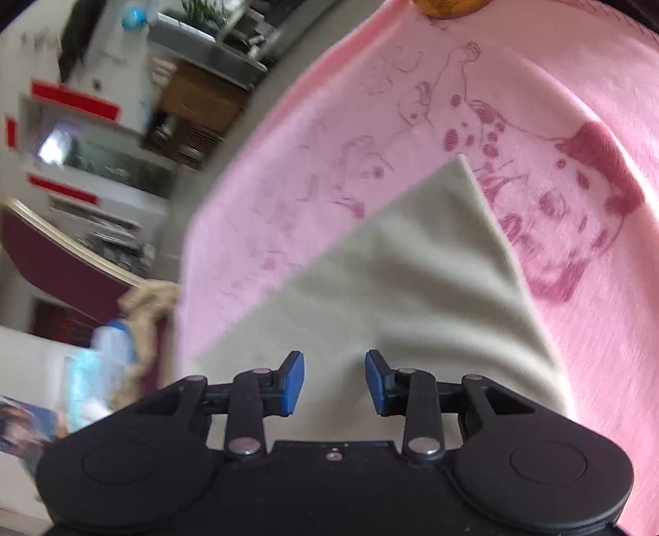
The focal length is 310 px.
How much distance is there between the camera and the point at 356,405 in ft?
0.537

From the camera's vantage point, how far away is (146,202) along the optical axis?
9.881 feet

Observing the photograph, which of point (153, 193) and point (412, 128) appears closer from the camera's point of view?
point (412, 128)

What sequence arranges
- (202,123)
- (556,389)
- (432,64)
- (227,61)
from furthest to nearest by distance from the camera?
1. (202,123)
2. (227,61)
3. (432,64)
4. (556,389)

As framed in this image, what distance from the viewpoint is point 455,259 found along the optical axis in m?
0.148

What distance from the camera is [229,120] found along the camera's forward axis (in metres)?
1.893

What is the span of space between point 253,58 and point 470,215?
7.162 feet

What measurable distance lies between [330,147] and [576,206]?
21.1cm

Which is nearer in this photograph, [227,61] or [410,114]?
[410,114]

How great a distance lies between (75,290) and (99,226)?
3581 mm

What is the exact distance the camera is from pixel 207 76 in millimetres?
1641

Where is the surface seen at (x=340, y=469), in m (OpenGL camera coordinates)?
(0.001, -0.035, -0.050)

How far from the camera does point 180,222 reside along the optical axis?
2.415 meters

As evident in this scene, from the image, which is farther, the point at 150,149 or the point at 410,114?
the point at 150,149

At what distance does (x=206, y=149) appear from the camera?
2.097m

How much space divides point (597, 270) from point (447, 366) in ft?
0.280

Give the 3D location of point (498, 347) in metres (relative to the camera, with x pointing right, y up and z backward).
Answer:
(0.073, -0.028, -0.122)

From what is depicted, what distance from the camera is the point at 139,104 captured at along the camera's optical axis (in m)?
1.788

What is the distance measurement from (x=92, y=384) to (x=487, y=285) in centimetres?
62.0

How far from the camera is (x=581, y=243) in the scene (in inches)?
4.03

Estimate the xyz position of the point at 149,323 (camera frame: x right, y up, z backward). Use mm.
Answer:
(-341, -72, -480)

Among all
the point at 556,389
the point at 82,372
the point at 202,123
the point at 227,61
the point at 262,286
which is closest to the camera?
the point at 556,389

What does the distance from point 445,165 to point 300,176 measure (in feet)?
0.524
